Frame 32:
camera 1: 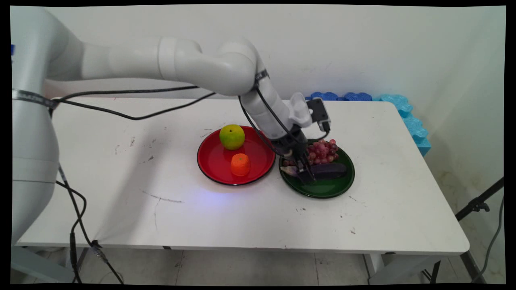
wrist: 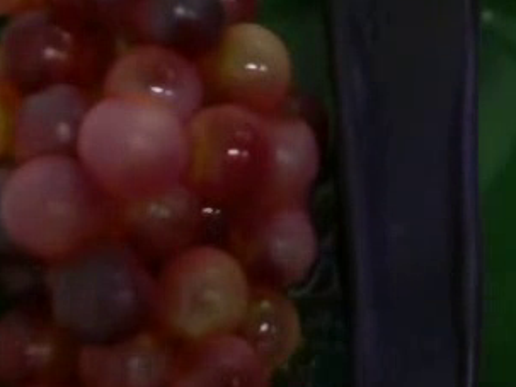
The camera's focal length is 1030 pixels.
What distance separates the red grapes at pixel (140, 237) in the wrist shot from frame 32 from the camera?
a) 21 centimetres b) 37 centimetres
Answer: a
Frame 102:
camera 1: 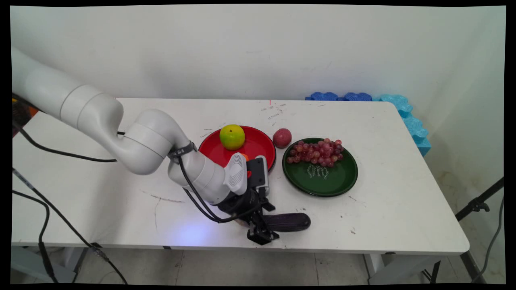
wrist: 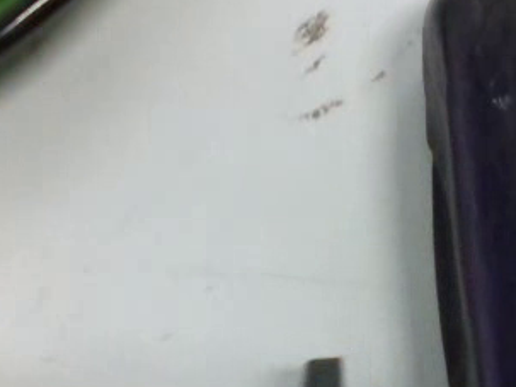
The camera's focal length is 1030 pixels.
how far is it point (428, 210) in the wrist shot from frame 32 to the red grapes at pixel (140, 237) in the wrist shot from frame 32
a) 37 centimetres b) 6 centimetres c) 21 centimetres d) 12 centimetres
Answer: b
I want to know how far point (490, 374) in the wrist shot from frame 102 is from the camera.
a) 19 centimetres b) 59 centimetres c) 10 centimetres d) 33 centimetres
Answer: a
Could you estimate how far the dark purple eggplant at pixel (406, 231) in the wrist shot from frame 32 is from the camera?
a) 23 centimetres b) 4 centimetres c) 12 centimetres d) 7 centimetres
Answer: a
